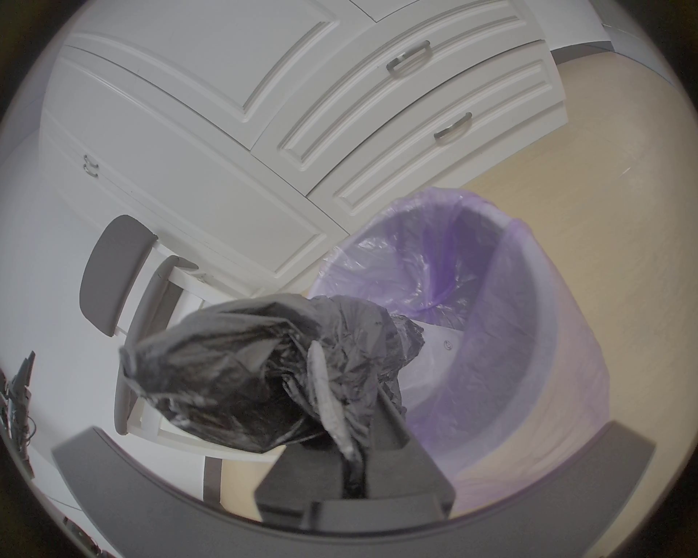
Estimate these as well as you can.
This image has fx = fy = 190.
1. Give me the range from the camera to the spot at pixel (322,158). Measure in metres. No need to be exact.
0.40 metres from the camera.
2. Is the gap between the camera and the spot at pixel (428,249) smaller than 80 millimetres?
no
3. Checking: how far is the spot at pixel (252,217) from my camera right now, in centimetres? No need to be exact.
The spot at pixel (252,217) sits about 52 centimetres away.
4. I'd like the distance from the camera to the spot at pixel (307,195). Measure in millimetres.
Close to 474 millimetres.
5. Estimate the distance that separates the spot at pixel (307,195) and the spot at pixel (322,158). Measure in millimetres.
I'd say 109 millimetres.
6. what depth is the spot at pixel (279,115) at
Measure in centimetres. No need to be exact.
Approximately 31 centimetres.
